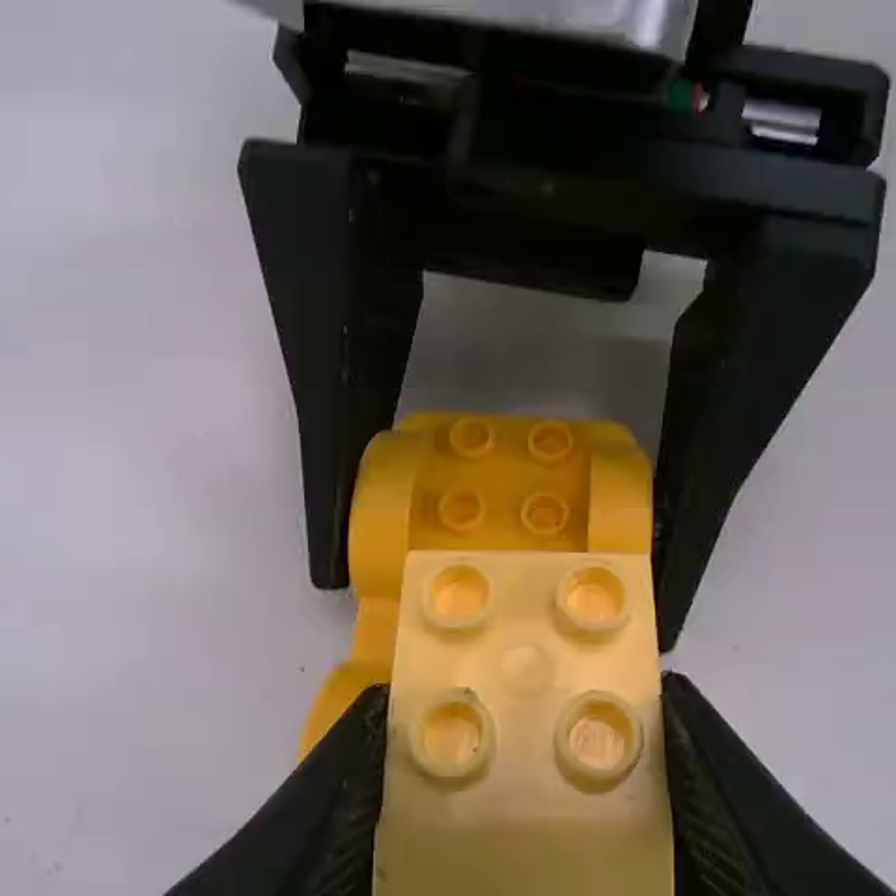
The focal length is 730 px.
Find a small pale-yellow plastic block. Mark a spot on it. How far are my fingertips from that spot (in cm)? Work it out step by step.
Where the fingertips would meet: at (525, 719), depth: about 9.5 cm
Small pale-yellow plastic block: at (525, 751), depth: about 8.1 cm
Ahead = object depth - fingertip depth = 8.1 - 9.5 = -1.4 cm
Right of the fingertips: about 0.0 cm
Down from the fingertips: about -0.2 cm
Straight-line distance = sqrt(ahead^2 + right^2 + down^2) = sqrt((-1.4)^2 + 0.0^2 + (-0.2)^2) = 1.4 cm
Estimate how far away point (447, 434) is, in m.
0.13
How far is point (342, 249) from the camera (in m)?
0.12
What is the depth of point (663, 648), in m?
0.14
